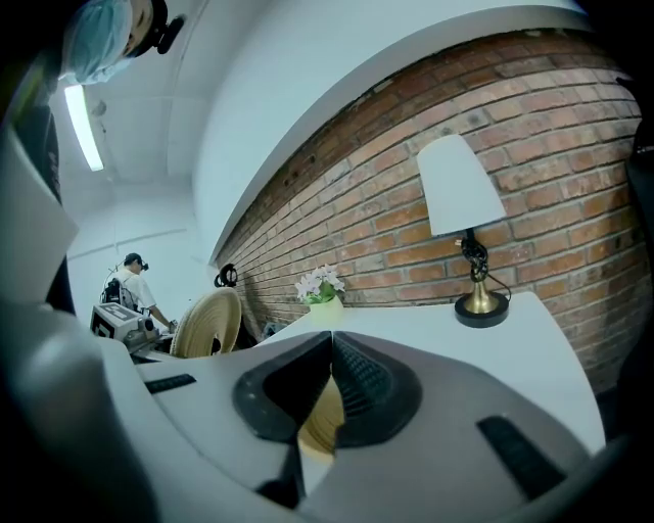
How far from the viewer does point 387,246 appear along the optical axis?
479 mm

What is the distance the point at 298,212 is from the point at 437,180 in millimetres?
580

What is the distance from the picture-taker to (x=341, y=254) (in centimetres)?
60.0

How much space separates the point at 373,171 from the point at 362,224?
17.7 cm

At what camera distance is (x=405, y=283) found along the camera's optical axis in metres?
0.47

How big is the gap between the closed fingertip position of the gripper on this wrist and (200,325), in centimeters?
20.4

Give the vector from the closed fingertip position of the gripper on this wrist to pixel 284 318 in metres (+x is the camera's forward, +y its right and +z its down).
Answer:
(0.947, -0.335, 0.385)

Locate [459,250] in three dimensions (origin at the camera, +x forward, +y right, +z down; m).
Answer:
(0.349, 0.343, -0.019)

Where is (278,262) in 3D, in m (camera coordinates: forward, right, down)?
(0.911, -0.324, 0.026)

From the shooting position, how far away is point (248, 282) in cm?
135.8

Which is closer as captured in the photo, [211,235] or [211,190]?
[211,190]

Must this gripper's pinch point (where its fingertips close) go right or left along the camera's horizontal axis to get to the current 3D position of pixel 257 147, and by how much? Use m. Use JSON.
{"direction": "left", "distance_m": 0.328}

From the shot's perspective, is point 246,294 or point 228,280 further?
point 246,294

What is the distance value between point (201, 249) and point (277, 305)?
205.9 centimetres

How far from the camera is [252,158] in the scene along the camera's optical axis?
606mm

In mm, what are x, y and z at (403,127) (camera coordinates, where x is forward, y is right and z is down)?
(349, 207, -380)

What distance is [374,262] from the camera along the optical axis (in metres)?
0.52

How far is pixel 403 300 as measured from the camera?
19.12 inches

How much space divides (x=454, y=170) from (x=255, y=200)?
1039 mm

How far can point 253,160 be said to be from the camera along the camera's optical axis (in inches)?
23.73

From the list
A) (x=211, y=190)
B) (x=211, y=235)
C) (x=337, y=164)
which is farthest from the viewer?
(x=211, y=235)

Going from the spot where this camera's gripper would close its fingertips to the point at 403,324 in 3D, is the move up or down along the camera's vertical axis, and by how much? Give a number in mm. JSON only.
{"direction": "down", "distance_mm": 132}

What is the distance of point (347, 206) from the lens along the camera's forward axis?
0.53 m

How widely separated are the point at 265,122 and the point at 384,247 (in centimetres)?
70.5

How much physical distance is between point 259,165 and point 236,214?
0.50 m

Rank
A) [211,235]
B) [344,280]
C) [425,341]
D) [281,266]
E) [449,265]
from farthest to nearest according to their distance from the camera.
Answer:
[211,235] > [281,266] > [344,280] > [449,265] > [425,341]

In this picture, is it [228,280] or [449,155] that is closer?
[449,155]
